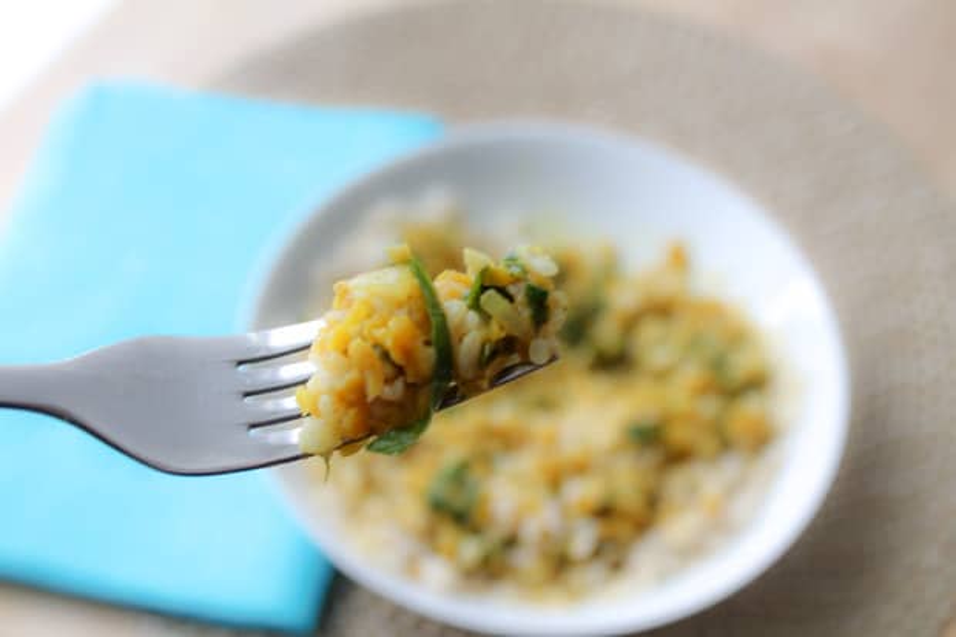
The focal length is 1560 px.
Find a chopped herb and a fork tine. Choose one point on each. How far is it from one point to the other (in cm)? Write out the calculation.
Chopped herb: pixel (438, 374), depth ≈ 24.5 cm
Fork tine: pixel (275, 341), depth ≈ 25.1 cm
Gap across the image ≈ 2.7 cm
Depth gap = 25.1 − 24.5 = 0.6 cm
Total distance = √(gap across the image² + depth gap²) = √(2.7² + 0.6²) = 2.8 cm
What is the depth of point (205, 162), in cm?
36.5
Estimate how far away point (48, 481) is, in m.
0.31
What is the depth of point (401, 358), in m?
0.24
